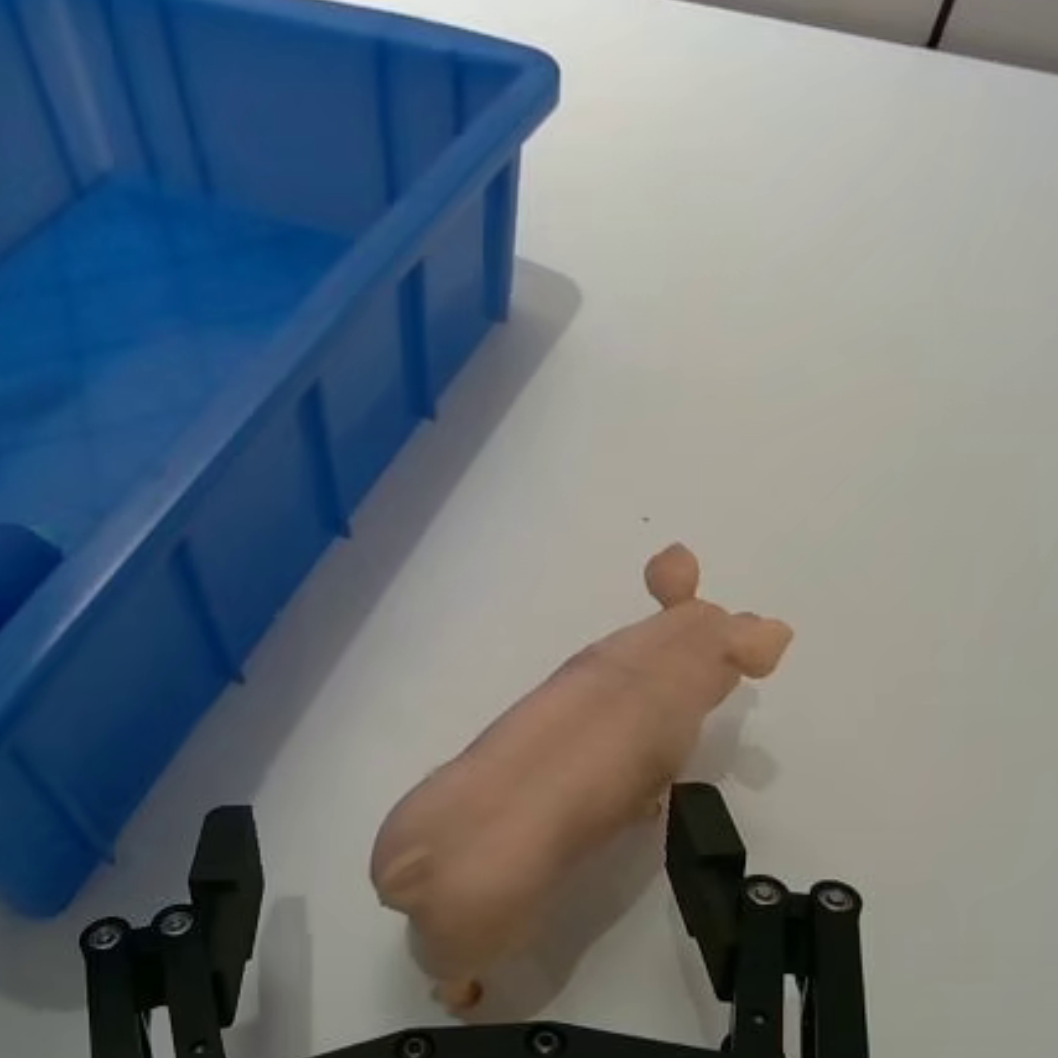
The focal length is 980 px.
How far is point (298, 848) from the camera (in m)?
0.201
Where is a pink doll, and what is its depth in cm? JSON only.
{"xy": [576, 739], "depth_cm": 16.2}
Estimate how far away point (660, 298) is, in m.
0.306
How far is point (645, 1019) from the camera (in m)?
0.180
